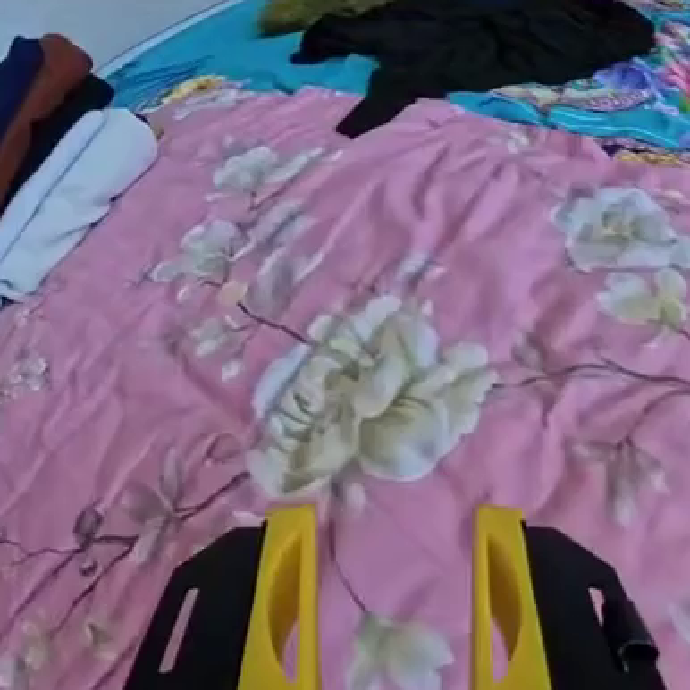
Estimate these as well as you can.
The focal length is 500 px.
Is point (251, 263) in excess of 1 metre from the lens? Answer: No
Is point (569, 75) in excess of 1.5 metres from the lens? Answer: No
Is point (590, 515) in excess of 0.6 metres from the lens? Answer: No
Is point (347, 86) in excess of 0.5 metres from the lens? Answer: Yes
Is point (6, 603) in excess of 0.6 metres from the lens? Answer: No
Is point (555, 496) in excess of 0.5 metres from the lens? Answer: No
